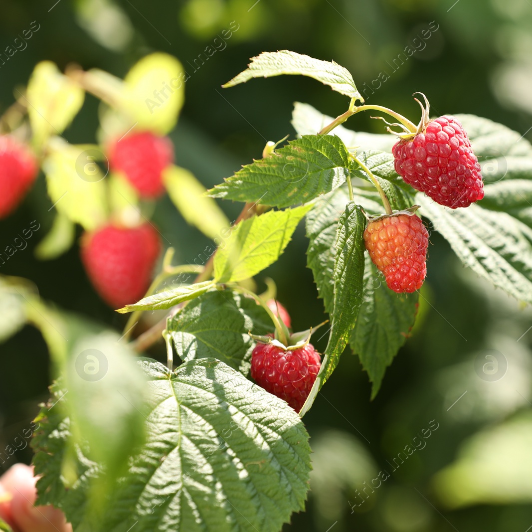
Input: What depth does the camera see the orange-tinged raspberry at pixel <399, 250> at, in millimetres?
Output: ~207 millimetres
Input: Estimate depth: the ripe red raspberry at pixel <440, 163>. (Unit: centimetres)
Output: ~21.3 centimetres
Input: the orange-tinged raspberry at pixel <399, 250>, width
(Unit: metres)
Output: ~0.014 metres
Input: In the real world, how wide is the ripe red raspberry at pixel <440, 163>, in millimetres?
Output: ~18 millimetres
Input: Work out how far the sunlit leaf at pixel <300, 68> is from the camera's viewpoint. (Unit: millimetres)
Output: ~203 millimetres
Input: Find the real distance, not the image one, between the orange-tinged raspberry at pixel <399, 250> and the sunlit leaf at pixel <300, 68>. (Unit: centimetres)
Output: ~4.8 centimetres
